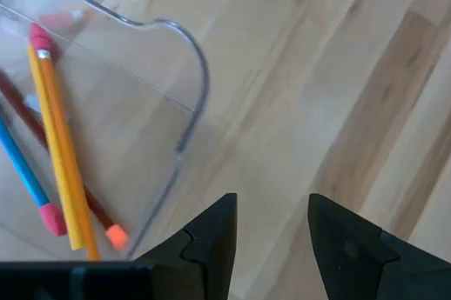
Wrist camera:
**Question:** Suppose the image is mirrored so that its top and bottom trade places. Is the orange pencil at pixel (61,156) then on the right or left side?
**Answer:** left

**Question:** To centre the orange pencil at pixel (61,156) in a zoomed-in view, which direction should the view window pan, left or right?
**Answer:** left

